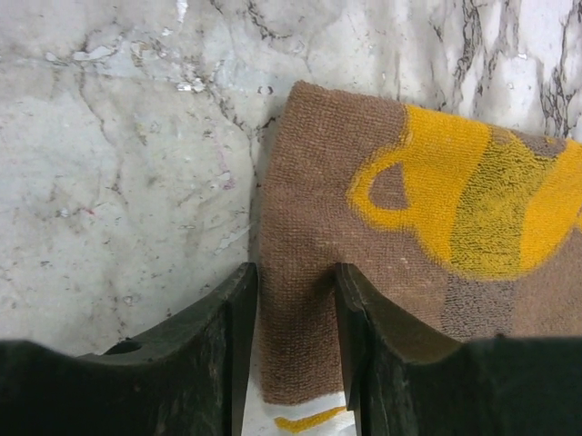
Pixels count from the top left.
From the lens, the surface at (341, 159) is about 145mm away.
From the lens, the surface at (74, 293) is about 134mm away.
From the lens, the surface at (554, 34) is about 202mm away.
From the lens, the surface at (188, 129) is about 141mm away.
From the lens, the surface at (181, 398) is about 64mm away.
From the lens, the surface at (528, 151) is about 169mm away.
